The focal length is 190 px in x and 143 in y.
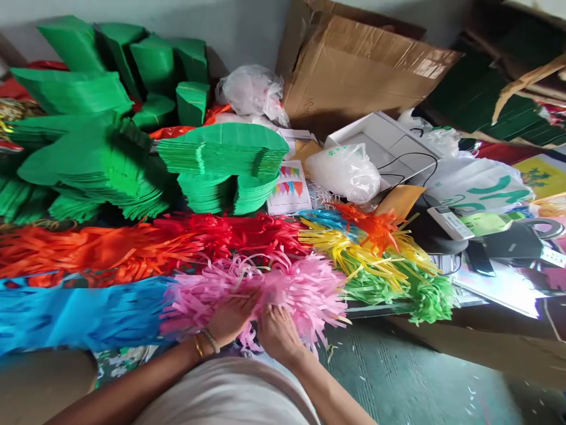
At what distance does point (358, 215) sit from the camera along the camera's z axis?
2.012 feet

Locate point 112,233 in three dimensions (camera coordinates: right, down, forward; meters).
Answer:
(-0.426, 0.070, 0.433)

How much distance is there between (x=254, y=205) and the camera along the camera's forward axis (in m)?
0.532

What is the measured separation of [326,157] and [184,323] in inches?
28.34

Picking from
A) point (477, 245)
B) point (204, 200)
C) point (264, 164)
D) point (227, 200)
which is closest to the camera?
point (264, 164)

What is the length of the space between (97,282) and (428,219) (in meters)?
0.955

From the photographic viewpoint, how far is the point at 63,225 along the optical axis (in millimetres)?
437

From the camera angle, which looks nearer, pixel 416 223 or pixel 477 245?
pixel 416 223

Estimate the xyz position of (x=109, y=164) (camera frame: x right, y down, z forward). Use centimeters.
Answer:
(-30.9, -11.2, 30.8)

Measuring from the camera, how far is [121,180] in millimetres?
330

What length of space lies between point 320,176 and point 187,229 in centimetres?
48.8

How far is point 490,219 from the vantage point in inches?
25.31

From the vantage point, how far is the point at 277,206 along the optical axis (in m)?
0.600

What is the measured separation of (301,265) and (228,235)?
22.3cm

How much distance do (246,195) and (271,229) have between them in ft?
0.521

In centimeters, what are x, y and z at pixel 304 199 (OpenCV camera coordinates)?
(7.1, -5.8, 62.5)

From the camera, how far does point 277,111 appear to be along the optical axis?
68.8cm

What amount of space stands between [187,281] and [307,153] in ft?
2.238

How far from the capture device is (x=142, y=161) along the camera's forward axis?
0.408m

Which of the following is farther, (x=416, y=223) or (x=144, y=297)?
(x=416, y=223)

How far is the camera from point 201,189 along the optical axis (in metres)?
0.410

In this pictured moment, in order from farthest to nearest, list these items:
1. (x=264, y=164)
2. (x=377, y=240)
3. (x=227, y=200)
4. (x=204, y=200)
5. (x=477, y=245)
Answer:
(x=477, y=245) → (x=377, y=240) → (x=227, y=200) → (x=204, y=200) → (x=264, y=164)
